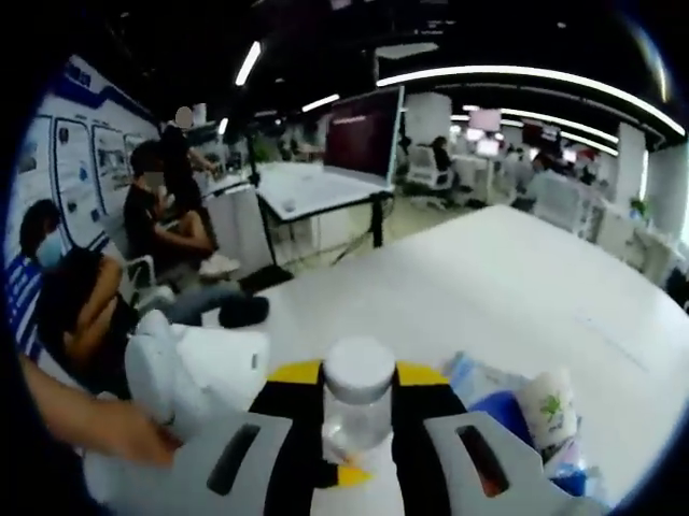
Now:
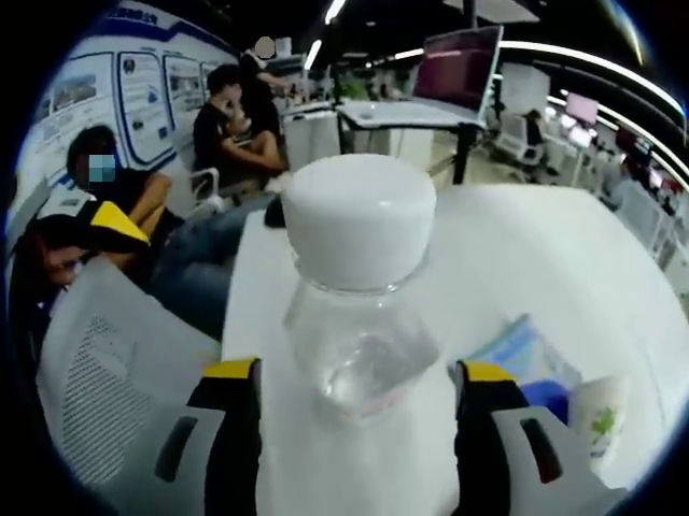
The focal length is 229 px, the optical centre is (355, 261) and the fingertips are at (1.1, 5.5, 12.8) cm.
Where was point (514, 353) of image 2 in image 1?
[458, 383]
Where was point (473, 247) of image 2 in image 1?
[403, 307]
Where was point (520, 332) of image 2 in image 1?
[459, 367]
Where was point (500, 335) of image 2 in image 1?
[443, 370]
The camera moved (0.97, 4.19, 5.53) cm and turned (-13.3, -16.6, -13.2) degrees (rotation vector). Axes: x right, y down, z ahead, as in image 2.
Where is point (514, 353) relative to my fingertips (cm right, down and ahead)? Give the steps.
In image 1: (458, 383)
Lens distortion: too large to triangulate
Depth: about 16.3 cm
Right of the camera: about 14.8 cm
Down from the camera: about 8.5 cm
From the fingertips = (right, down, depth) - fingertips = (14.8, 8.5, 16.3) - (1.1, 5.5, 12.8) = (13.7, 3.0, 3.5) cm
Would closing now pinch that exact spot? no
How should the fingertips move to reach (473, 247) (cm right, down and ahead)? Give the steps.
In image 1: (403, 307)
Lens distortion: too large to triangulate
Depth: about 29.2 cm
Right of the camera: about 16.5 cm
Down from the camera: about -2.0 cm
From the fingertips = (right, down, depth) - fingertips = (16.5, -2.0, 29.2) - (1.1, 5.5, 12.8) = (15.4, -7.5, 16.4) cm
Would closing now pinch that exact spot? no
